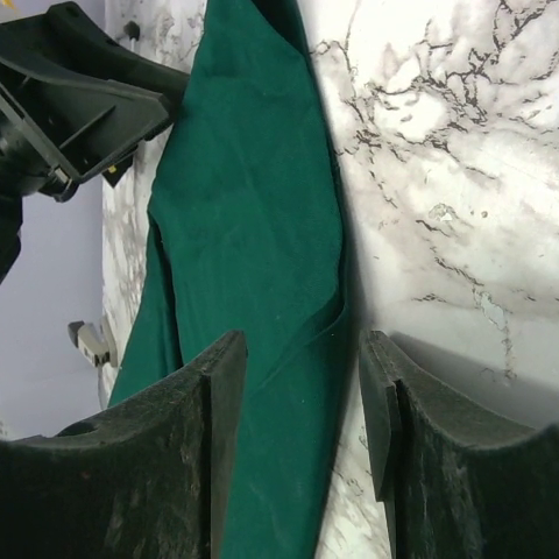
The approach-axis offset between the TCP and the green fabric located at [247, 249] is 8 centimetres.
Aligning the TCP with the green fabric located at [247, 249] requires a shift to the left.
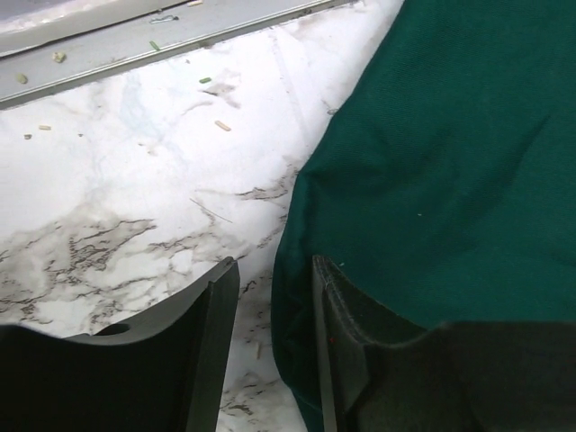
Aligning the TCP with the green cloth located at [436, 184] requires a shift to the right.
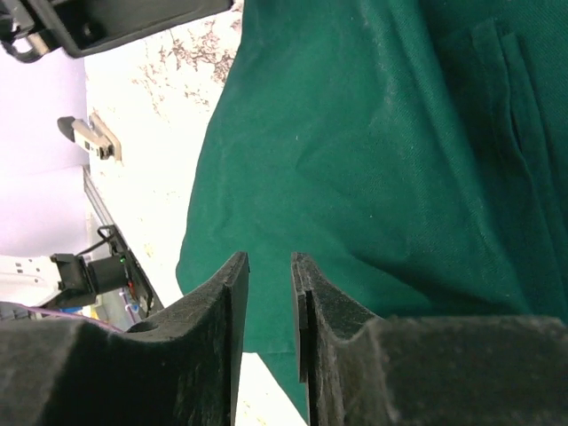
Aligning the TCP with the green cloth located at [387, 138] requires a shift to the right.
